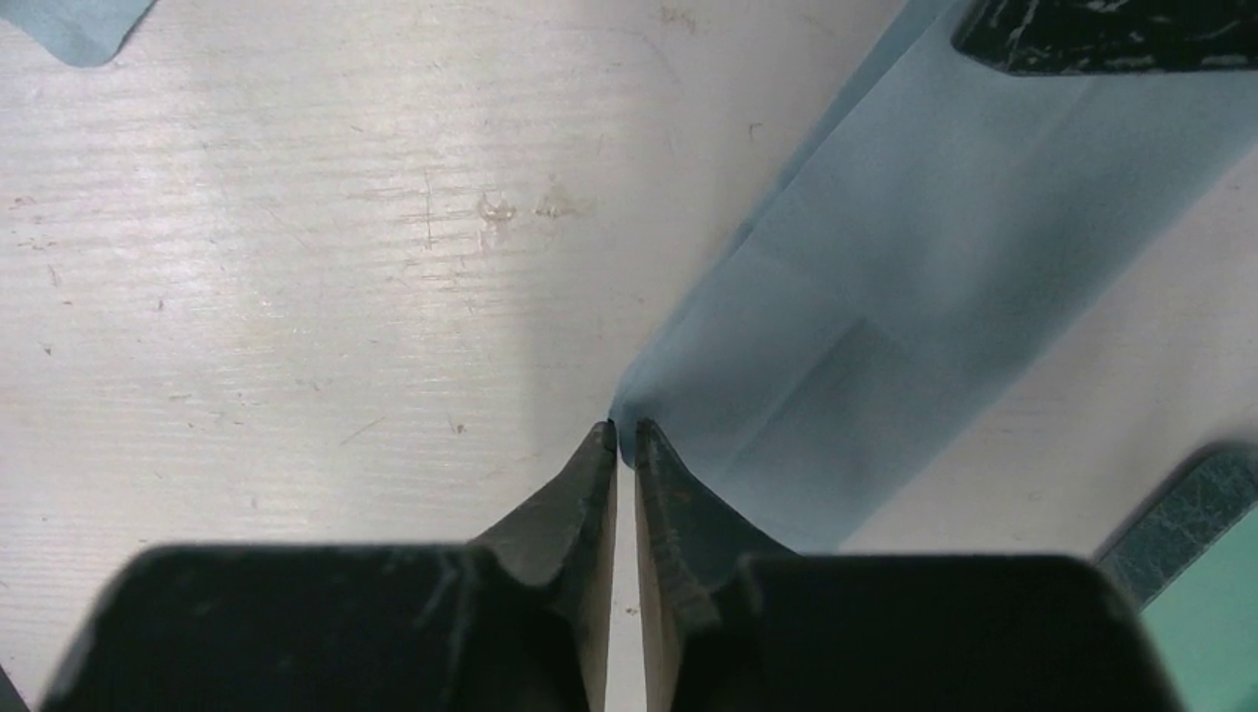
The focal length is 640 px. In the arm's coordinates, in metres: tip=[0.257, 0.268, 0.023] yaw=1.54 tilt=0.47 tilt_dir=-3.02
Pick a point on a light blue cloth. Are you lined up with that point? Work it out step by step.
Light blue cloth: at (984, 189)
Where the gripper would land: (621, 419)
Error right in the image: about 0.072 m
Error up in the image: about 0.056 m
Image right, in the arm's axes = (cos(yaw), sin(yaw)) = (cos(1.54), sin(1.54)) = (0.031, 1.000)
Image up, in the arm's axes = (-sin(yaw), cos(yaw)) = (-1.000, 0.031)
Move = error right * image right + error up * image up = 0.072 * (0.031, 1.000) + 0.056 * (-1.000, 0.031) = (-0.054, 0.074) m
Target = tip + move = (0.257, 0.268) + (-0.054, 0.074) = (0.203, 0.342) m
Distance to move = sqrt((-0.054)^2 + 0.074^2) = 0.092 m
Lined up (within 0.02 m)? 0.092 >= 0.02, so no
